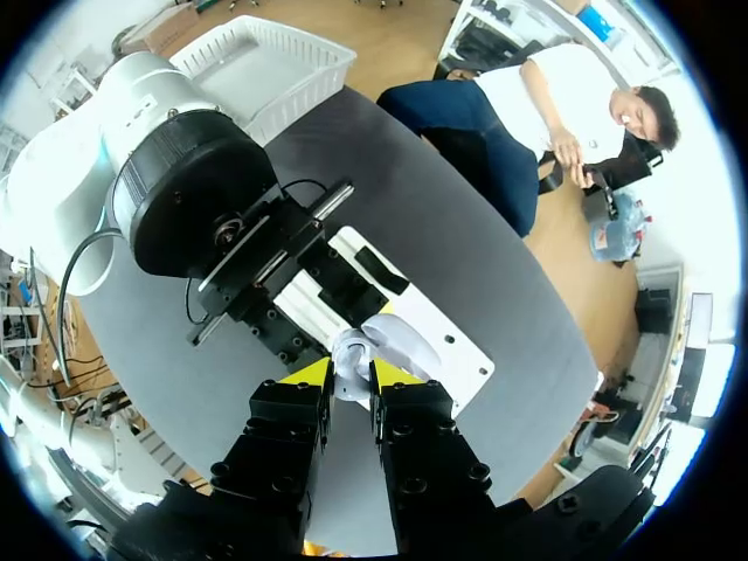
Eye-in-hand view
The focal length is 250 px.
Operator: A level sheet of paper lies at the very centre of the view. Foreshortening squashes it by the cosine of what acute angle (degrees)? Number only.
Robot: 9
